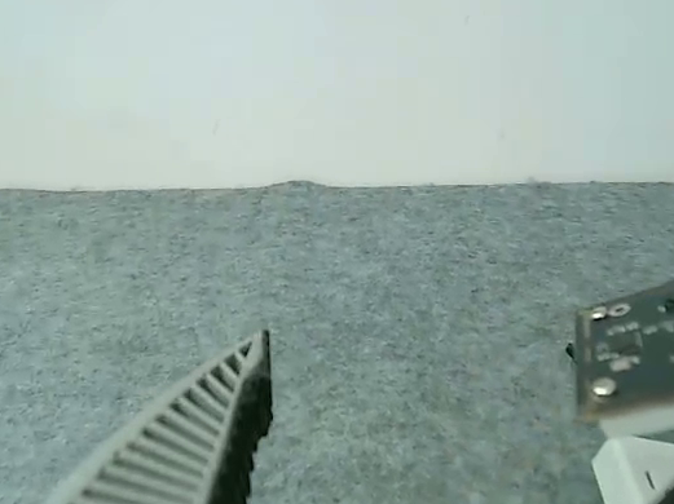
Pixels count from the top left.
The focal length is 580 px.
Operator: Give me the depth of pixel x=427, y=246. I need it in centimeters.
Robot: 36.7 cm, roughly.
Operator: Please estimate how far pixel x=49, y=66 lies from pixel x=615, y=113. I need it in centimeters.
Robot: Estimated: 43.3 cm.
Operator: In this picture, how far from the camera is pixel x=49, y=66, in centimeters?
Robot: Roughly 46.8 cm.
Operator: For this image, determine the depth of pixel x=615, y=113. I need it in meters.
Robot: The depth is 0.410 m.
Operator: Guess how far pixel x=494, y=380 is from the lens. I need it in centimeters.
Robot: Its depth is about 27.6 cm.
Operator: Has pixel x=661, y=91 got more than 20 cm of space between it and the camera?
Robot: Yes.
